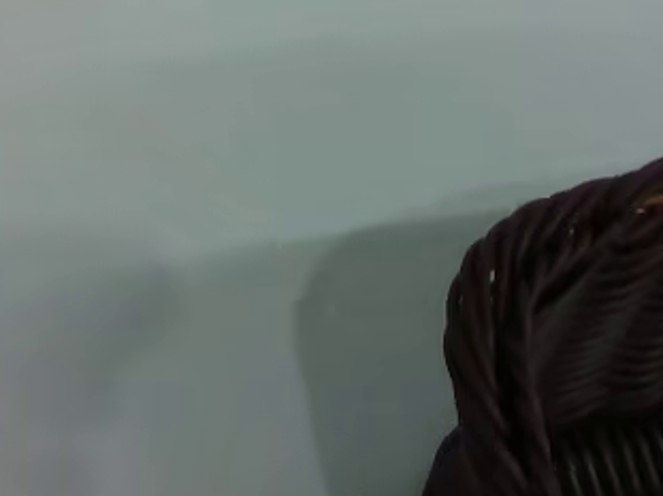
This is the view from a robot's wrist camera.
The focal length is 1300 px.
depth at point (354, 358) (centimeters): 42.0
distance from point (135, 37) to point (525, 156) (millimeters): 145
